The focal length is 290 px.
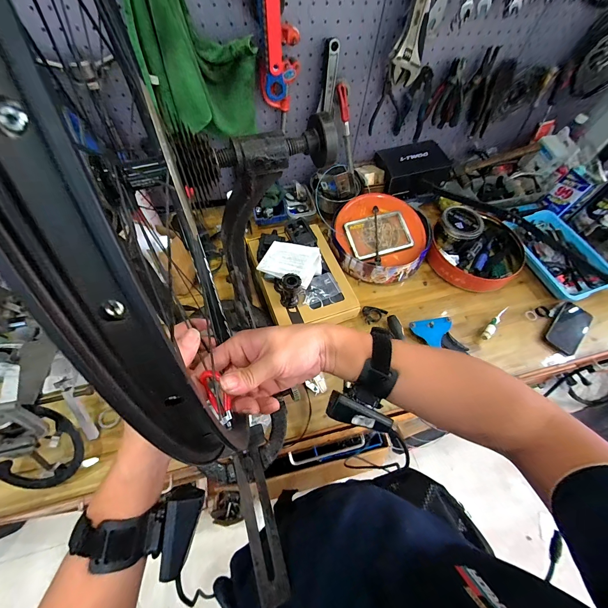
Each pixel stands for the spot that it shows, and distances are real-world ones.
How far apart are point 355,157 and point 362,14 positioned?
361mm

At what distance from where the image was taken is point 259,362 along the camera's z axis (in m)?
0.278

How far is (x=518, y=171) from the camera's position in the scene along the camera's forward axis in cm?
107.7

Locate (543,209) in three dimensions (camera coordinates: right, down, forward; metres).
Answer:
(0.843, -0.334, 1.033)

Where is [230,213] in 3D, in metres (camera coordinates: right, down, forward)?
(-0.102, -0.125, 0.406)

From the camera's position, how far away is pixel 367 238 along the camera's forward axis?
0.873 m

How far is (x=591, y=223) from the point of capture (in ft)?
3.271

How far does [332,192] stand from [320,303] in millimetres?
401

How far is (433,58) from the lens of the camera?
30.20 inches

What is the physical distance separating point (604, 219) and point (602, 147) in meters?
0.237

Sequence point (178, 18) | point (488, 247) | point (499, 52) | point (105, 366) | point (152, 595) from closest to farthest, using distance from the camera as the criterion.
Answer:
1. point (105, 366)
2. point (178, 18)
3. point (499, 52)
4. point (488, 247)
5. point (152, 595)

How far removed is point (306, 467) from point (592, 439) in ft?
2.483

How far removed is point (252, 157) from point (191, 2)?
550mm

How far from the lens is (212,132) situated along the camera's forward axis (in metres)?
0.718

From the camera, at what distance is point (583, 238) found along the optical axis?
3.303ft

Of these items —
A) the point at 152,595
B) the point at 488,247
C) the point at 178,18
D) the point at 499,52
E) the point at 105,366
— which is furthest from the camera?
the point at 152,595

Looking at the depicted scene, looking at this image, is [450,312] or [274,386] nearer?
[274,386]

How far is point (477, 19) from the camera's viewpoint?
0.705 m

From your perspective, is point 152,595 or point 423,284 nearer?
point 423,284

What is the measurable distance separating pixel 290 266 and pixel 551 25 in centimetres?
89.7

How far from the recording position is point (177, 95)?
0.644 meters

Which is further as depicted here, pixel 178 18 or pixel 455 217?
pixel 455 217

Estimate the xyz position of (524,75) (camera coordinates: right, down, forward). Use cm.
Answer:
(63.9, -66.1, 84.8)
